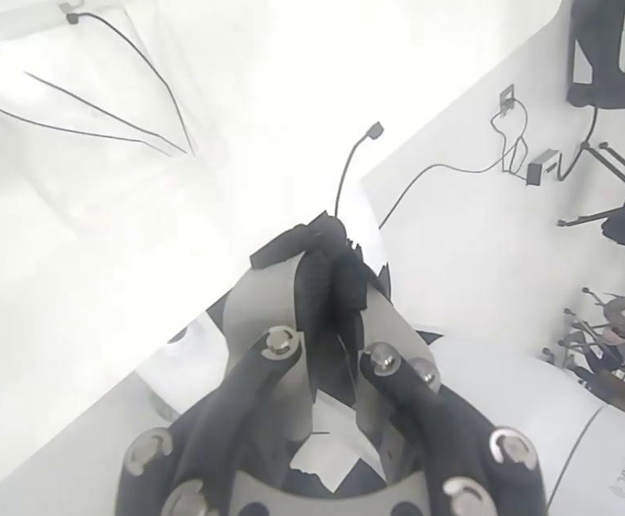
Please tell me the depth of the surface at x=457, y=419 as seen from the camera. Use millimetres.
76
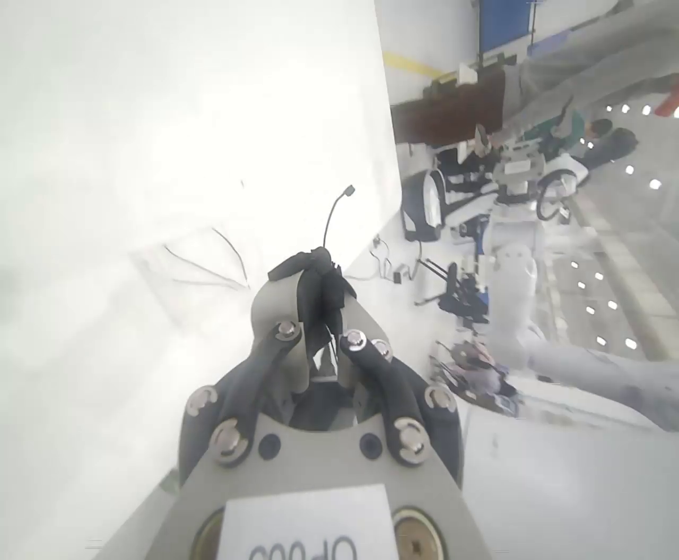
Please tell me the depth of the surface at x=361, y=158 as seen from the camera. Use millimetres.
503
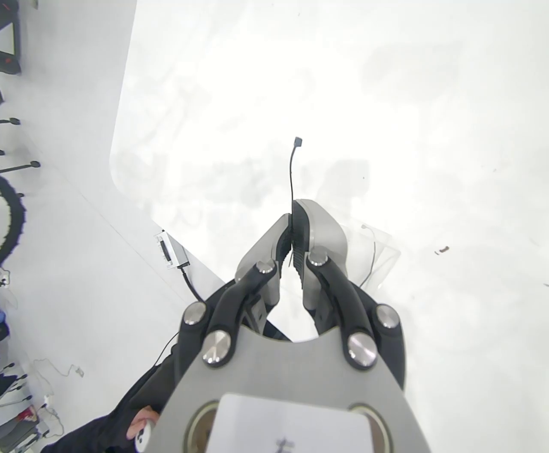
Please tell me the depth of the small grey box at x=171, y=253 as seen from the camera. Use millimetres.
1224
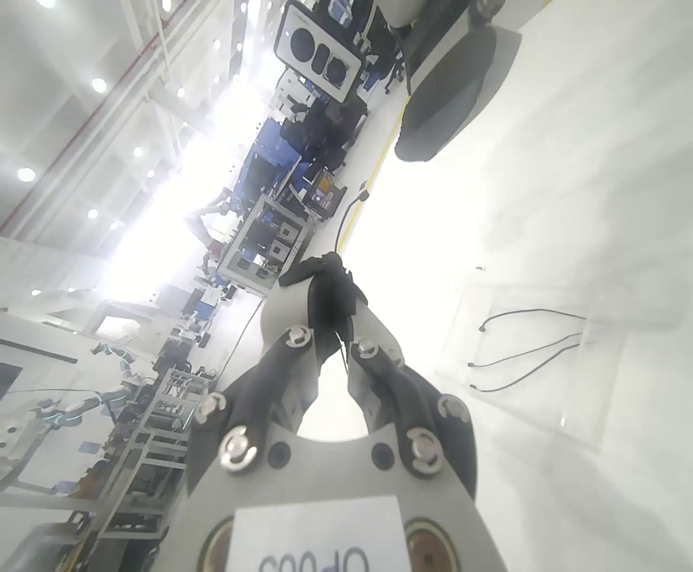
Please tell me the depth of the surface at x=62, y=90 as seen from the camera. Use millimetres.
3860
